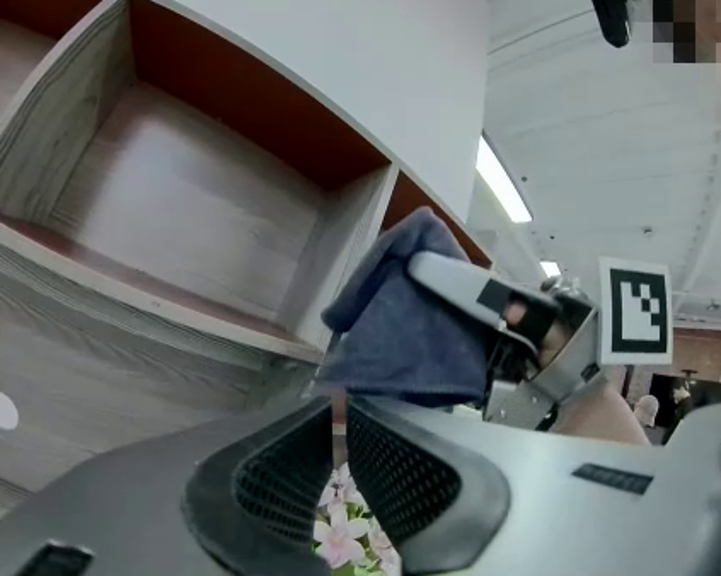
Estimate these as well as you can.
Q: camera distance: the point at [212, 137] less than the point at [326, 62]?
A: yes
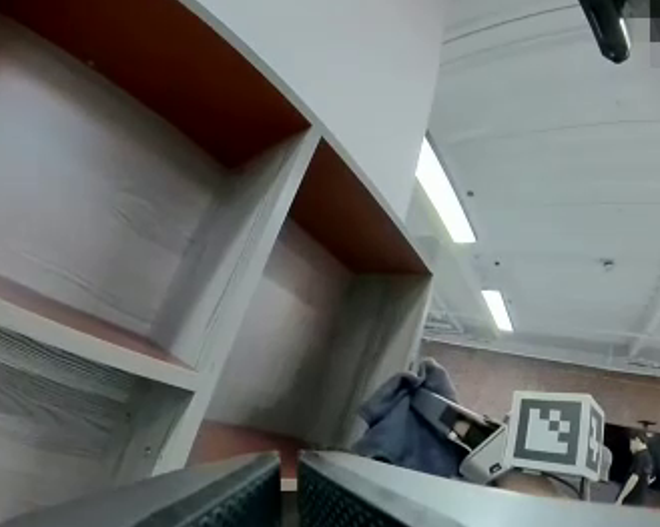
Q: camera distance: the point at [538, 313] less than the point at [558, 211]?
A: no
